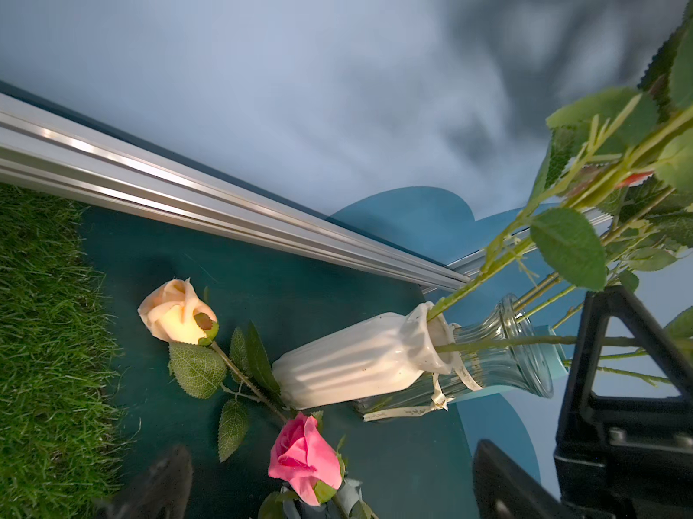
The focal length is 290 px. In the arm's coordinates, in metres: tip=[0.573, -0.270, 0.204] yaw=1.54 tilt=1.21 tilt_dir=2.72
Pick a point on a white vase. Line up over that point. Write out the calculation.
White vase: at (373, 357)
Spot straight below the gripper: (149, 463)
Offset right in the picture ~ 0.098 m
Offset up in the picture ~ 0.063 m
Picture right, in the arm's axes = (cos(yaw), sin(yaw)) = (cos(1.54), sin(1.54)) = (0.031, 1.000)
Picture up, in the arm's axes = (-sin(yaw), cos(yaw)) = (-1.000, 0.031)
Move = offset right * picture right + offset up * picture up = 0.098 * (0.031, 1.000) + 0.063 * (-1.000, 0.031) = (-0.060, 0.100) m
New position = tip + move = (0.573, -0.270) + (-0.060, 0.100) = (0.513, -0.170) m
Length of the move = sqrt((-0.060)**2 + 0.100**2) = 0.117 m
Lined up before moving (within 0.02 m)? 0.117 >= 0.02, so no
